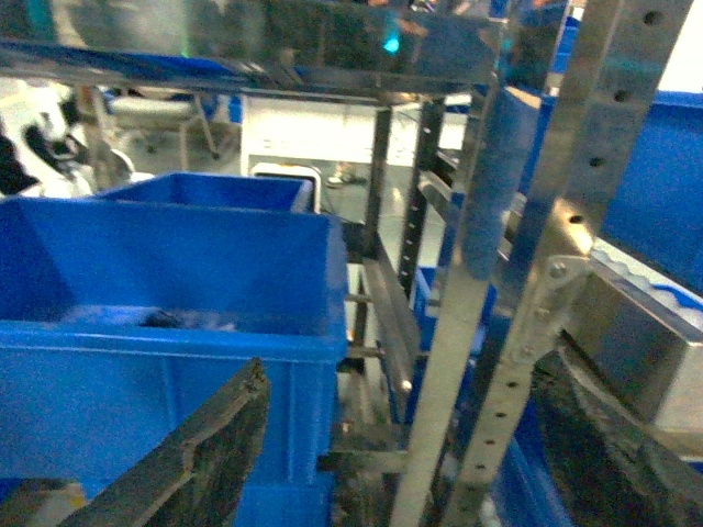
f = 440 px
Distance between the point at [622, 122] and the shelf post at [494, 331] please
21.8 centimetres.
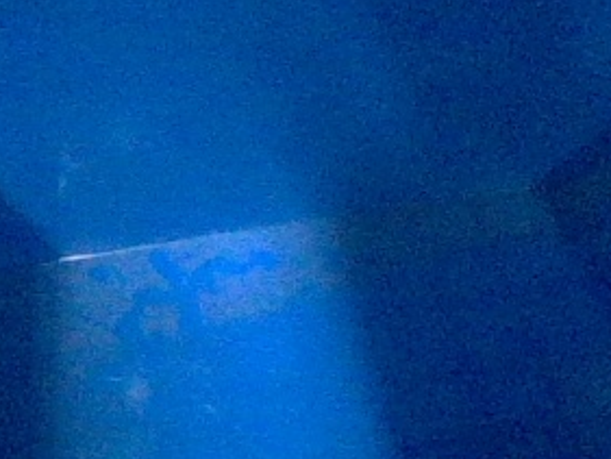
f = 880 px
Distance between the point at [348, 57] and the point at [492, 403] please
14.0 centimetres.
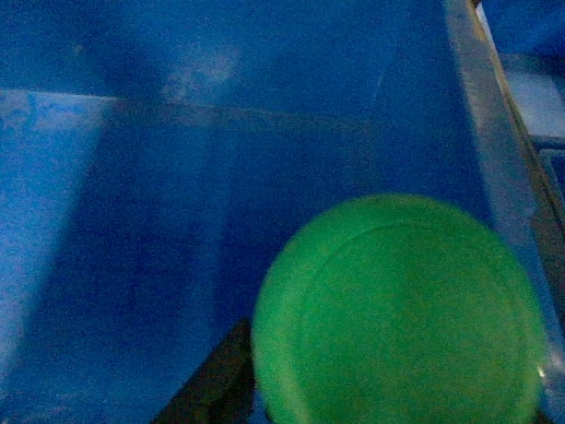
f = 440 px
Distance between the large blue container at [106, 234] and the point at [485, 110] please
28.5 centimetres.
